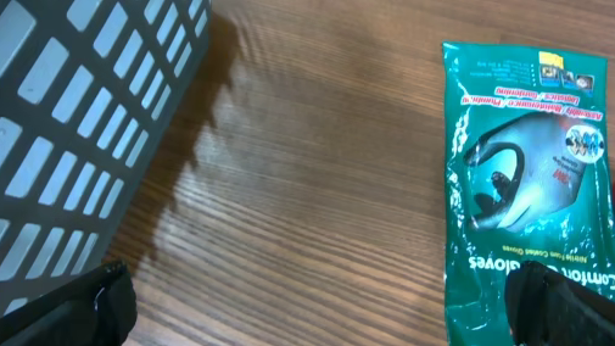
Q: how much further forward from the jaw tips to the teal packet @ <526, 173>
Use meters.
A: 0.189 meters
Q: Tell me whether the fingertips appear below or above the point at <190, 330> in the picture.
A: Above
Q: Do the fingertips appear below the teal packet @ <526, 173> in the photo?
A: Yes
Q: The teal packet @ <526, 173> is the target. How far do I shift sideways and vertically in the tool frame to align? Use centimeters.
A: Right: 15.3 centimeters / down: 8.1 centimeters
